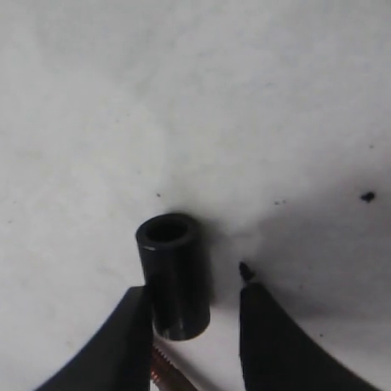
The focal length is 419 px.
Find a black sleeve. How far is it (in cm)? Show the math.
Position in the image: (173, 268)
Edges: (165, 214), (191, 338)
Size in the image = sqrt((191 - 165)**2 + (338 - 214)**2) = 127 px
Real size ~ 3.6 cm
Distance from the camera = focal length * real size / size in the image = 419 * 3.6 / 127 = 11.9 cm
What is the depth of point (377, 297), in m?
0.10
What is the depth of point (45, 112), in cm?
13.5
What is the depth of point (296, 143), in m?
0.10
